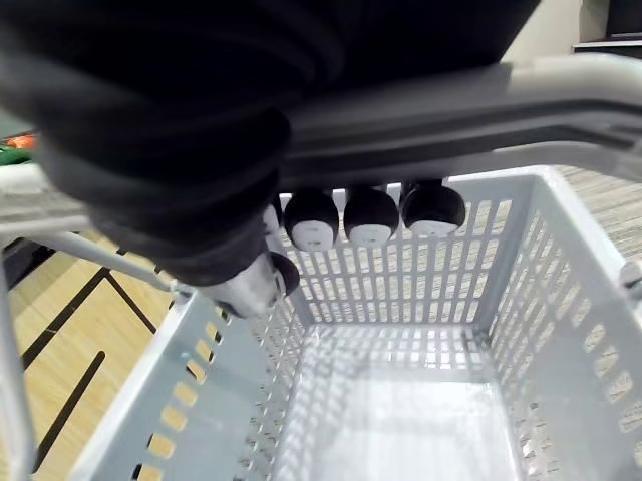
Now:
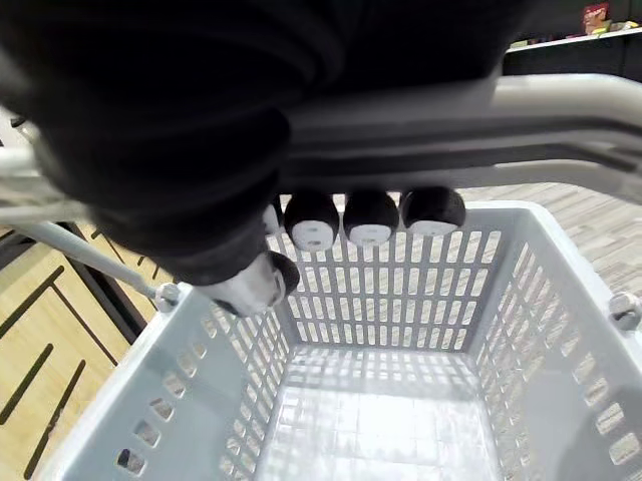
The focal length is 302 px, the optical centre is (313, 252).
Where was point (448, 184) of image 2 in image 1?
on the gripper
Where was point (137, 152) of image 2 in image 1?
on the gripper
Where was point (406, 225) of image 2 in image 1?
on the gripper
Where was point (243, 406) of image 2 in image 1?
hidden
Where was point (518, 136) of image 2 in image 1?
on the gripper
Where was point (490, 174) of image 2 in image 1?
on the gripper
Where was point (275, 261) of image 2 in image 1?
on the gripper
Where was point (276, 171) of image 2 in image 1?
on the gripper
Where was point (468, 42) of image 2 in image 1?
on the gripper
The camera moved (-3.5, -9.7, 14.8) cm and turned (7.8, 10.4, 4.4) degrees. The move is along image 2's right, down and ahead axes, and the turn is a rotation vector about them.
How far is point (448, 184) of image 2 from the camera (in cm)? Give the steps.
Match in image 1: it moves with the camera, so can't triangulate
Depth ≈ 8.3 cm
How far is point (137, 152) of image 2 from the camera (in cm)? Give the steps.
Match in image 1: it moves with the camera, so can't triangulate
Depth ≈ 4.6 cm
